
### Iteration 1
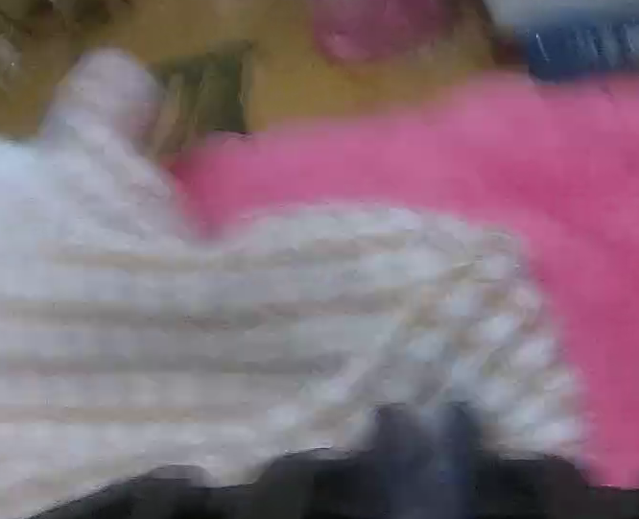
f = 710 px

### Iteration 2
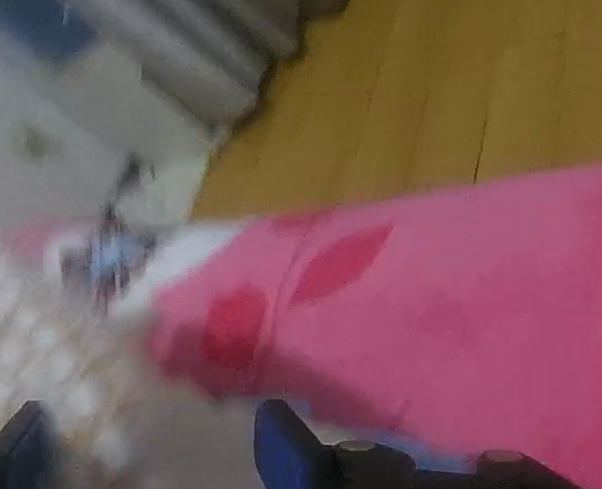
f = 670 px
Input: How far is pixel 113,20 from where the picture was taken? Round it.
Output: 116 cm
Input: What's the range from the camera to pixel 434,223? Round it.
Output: 31 cm
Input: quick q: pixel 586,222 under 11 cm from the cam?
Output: no
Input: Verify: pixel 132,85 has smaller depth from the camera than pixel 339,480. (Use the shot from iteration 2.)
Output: no
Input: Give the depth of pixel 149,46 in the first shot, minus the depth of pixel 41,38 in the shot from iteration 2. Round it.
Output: 71 cm
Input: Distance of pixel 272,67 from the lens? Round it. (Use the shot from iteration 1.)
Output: 155 cm
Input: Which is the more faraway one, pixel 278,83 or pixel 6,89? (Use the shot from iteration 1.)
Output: pixel 6,89
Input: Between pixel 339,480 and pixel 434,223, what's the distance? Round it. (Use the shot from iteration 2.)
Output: 23 cm
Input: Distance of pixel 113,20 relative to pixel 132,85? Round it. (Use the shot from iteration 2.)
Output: 15 cm
